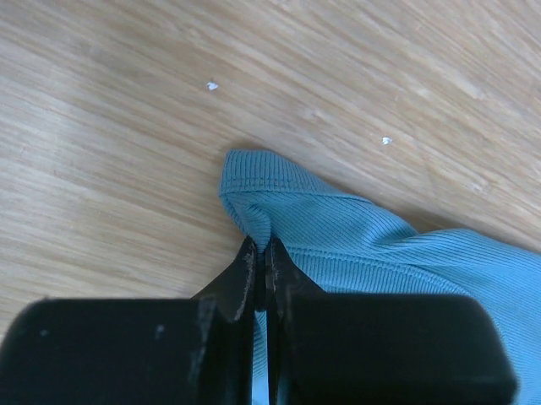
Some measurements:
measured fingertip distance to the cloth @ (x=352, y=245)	0.043 m
